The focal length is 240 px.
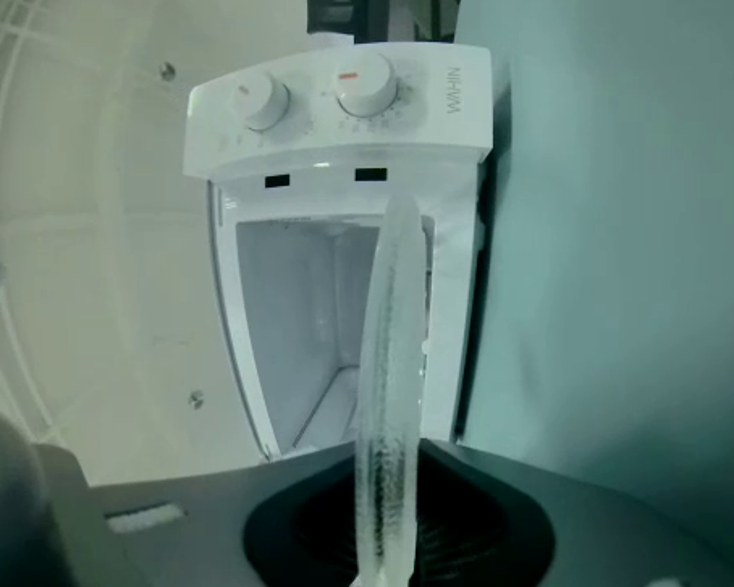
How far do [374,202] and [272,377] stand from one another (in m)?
0.239

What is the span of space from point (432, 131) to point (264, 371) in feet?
0.943

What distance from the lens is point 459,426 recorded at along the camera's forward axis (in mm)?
252

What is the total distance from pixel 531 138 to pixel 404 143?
0.264ft

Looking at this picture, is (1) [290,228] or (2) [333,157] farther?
(1) [290,228]

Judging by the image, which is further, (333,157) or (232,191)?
(232,191)

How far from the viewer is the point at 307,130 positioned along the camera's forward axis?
0.538 ft

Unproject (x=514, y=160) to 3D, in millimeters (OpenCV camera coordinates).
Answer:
(99, -96, 143)

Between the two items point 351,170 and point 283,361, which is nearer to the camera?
point 351,170

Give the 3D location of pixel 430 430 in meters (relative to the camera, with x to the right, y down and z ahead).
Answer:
(0.067, 0.151, 0.237)

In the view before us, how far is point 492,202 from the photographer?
7.45 inches

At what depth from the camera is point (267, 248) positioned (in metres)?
0.282

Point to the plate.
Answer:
(388, 384)

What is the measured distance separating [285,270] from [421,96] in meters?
0.254

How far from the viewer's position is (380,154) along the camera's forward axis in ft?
0.580

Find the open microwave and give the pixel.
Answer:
(340,222)

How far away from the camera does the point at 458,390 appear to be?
22.2 centimetres

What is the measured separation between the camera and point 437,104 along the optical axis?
5.54 inches

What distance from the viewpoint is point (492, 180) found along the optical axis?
187 mm
